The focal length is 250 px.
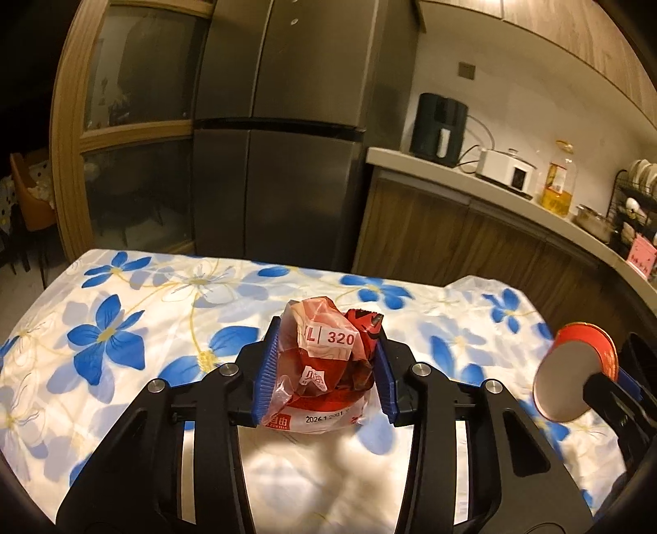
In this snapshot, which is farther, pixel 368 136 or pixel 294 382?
pixel 368 136

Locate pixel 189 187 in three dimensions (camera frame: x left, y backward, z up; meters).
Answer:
(0.638, -1.013, 0.345)

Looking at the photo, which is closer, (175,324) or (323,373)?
(323,373)

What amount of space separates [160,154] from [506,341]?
1219 millimetres

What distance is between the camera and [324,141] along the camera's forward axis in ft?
2.049

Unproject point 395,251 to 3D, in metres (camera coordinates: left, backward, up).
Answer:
(-0.230, -0.803, 0.034)

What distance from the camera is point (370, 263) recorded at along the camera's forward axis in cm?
86.3

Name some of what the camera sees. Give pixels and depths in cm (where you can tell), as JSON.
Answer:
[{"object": "flowered tablecloth", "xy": [123, 328], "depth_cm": 16.8}, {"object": "counter", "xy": [497, 194], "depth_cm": 57.7}, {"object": "oil bottle", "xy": [558, 185]}, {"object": "cooker", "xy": [507, 168], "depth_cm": 70.4}, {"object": "air fryer", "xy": [439, 129], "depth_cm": 80.4}, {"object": "steel fridge", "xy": [287, 143], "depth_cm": 67.1}]

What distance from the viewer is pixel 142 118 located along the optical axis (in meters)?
0.666

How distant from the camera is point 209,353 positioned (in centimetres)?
17.8

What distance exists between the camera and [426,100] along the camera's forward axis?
0.818 m

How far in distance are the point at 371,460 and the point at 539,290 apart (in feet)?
2.759

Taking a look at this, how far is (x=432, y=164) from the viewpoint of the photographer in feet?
2.104

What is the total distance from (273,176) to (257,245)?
0.263 meters

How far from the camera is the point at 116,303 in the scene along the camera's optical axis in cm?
19.1

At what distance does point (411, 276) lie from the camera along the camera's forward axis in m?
0.810

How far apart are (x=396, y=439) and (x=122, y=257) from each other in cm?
38.3

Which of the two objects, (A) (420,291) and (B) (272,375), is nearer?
(B) (272,375)
